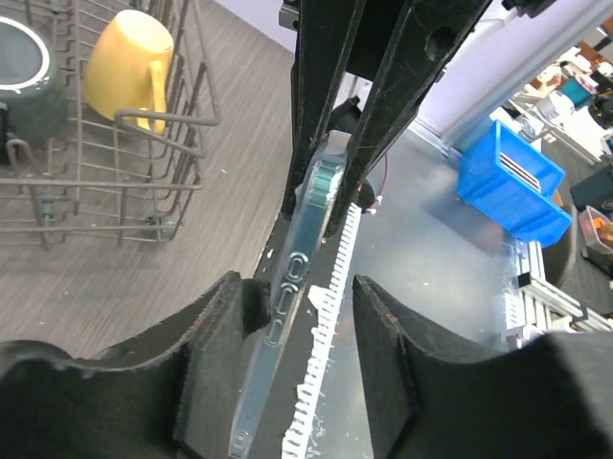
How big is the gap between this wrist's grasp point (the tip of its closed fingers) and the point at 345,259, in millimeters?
424

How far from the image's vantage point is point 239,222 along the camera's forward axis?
0.512 meters

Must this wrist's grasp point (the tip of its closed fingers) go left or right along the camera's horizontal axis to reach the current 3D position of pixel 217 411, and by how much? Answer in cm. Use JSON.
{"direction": "left", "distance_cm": 2.0}

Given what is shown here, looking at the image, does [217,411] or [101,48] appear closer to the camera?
[217,411]

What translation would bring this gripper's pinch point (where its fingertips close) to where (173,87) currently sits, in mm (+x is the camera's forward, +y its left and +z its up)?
(256, 141, 175)

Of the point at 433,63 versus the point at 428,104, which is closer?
the point at 433,63

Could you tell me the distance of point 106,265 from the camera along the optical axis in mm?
407

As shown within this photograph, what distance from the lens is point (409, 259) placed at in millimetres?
636

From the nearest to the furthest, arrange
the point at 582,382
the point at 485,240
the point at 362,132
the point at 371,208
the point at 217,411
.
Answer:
1. the point at 582,382
2. the point at 217,411
3. the point at 362,132
4. the point at 371,208
5. the point at 485,240

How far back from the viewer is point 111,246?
41.8 cm

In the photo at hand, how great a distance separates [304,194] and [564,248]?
1026 mm

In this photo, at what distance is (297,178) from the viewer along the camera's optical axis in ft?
0.470

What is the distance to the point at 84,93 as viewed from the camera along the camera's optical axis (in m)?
0.416

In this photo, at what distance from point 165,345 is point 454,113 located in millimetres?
867

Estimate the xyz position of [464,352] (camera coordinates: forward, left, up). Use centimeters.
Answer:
(6.9, -2.9, -2.2)

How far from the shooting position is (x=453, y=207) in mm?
768

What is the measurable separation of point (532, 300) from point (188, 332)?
0.827 meters

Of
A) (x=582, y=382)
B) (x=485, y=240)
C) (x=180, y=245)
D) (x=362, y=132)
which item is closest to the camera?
(x=582, y=382)

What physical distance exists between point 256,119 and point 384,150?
0.512 m

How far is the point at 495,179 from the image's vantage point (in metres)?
0.720

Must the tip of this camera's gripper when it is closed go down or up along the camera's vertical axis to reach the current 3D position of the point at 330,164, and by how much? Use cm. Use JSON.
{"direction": "up", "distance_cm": 4.1}

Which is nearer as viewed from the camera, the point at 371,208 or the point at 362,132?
the point at 362,132

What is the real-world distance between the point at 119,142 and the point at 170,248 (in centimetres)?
14.5

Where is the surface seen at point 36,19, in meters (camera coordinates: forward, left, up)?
(0.489, 0.355, 0.279)

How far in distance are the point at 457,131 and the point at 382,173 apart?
0.261 metres

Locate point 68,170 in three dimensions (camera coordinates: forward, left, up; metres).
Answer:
(0.421, 0.270, 0.069)

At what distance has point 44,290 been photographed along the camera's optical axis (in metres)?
0.369
